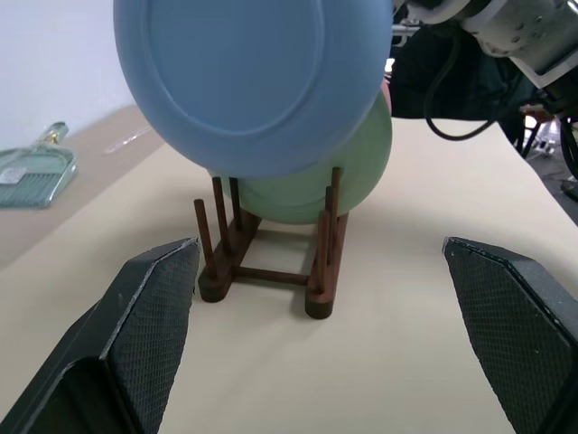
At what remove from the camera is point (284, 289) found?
1.057 feet

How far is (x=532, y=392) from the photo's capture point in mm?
66

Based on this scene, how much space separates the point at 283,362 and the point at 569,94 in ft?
1.030

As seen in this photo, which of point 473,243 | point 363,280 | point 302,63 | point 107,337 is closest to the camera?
point 107,337

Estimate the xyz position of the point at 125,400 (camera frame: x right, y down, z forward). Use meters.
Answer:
(-0.028, 0.031, 0.060)

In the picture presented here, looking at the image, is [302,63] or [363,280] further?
[363,280]

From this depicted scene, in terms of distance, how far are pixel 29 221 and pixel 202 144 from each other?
12.62 inches

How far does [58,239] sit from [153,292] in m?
0.393

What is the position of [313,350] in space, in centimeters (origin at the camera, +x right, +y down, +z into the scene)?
(1.9, 9.8, 26.6)

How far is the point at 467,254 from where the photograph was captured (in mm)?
90

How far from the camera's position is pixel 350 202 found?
1.098 ft

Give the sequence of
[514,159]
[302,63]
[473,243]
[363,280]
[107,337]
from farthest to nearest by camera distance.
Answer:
[514,159], [363,280], [302,63], [473,243], [107,337]

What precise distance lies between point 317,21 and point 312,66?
0.023 meters

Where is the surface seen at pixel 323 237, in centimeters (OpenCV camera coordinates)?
(2.8, 1.4, 28.5)

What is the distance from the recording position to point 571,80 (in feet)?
0.929

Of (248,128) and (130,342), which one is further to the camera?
(248,128)

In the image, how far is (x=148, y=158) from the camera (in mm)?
564

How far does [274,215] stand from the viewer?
35.9cm

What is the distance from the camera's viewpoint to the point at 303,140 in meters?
0.222

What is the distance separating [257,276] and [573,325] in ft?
0.905

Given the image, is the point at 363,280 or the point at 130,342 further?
the point at 363,280

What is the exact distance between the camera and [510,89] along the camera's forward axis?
986 mm

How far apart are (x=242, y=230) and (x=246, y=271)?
0.193 feet
